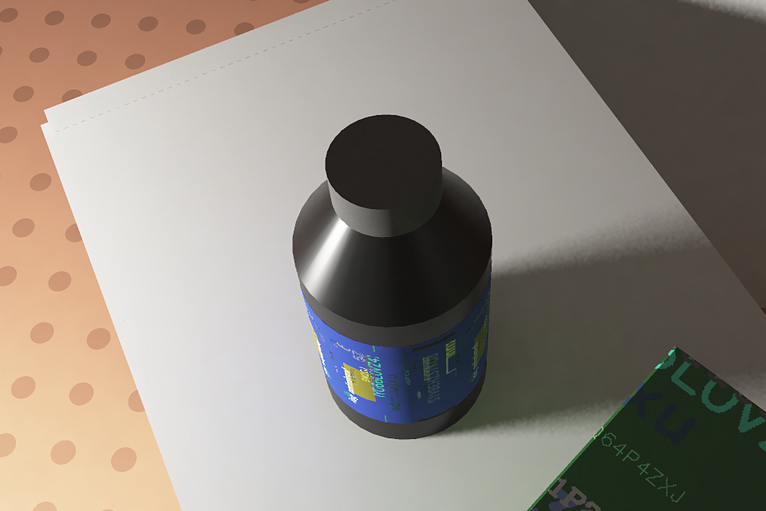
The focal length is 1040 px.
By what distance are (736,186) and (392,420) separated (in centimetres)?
32.3

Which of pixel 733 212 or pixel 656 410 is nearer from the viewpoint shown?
pixel 656 410

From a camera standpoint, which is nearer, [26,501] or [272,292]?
[272,292]

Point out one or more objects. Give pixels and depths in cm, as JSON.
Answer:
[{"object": "bottle", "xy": [396, 279], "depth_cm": 27.7}]

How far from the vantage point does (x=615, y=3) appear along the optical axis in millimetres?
485

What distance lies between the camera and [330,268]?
11.12 inches

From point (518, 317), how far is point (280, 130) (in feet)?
0.42

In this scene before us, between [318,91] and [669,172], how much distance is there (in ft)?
0.79

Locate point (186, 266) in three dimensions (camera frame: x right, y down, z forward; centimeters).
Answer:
(-7.5, 0.4, 39.7)

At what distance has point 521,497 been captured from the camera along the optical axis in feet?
1.12

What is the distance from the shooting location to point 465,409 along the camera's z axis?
0.36 meters

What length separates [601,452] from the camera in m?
0.27

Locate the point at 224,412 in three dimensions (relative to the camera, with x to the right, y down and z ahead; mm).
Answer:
(-56, 55, 365)

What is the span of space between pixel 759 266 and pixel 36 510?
1.560ft

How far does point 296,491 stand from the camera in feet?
1.15

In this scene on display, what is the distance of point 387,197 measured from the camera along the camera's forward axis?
10.23 inches

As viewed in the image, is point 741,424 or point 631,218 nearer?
point 741,424

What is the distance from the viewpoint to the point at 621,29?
19.61 inches
